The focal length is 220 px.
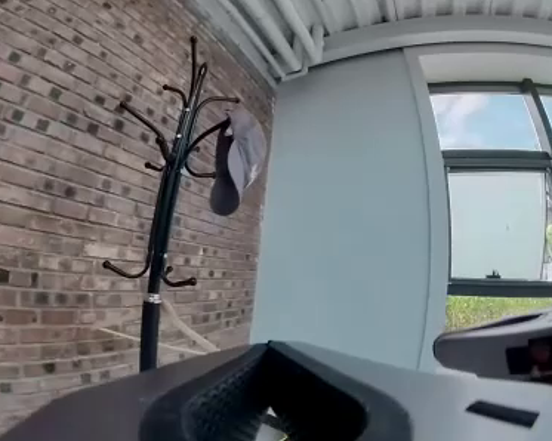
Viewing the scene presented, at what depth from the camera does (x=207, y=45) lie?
1117 millimetres

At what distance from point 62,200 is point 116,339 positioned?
544 mm

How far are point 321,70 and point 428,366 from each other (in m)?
2.229

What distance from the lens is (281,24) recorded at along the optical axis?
1.415m

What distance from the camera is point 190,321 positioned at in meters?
1.004

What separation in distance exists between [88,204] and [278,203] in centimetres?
117.5

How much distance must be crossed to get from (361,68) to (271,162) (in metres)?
1.051

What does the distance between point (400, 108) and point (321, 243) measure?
1056 mm

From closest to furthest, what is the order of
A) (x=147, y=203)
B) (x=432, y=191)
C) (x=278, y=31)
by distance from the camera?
(x=147, y=203) → (x=432, y=191) → (x=278, y=31)

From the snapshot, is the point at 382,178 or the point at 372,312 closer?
the point at 372,312

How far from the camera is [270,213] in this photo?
5.284 ft

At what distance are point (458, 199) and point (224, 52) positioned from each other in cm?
186.0

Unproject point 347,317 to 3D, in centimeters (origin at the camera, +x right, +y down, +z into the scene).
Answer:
(41.6, 56.0, 120.3)

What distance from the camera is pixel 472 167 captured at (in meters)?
1.320

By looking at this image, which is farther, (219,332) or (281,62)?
(281,62)

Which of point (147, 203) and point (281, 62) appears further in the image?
point (281, 62)

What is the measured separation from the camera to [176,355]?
910 mm

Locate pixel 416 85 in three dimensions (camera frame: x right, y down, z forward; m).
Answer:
(0.977, -0.949, 1.293)

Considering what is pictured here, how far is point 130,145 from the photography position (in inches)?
30.36

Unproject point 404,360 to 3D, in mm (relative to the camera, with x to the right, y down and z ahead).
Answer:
(703, 749, 992)

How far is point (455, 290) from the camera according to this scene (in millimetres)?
1200

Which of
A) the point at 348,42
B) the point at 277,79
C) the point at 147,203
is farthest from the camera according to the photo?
the point at 277,79

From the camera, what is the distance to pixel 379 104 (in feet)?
4.604
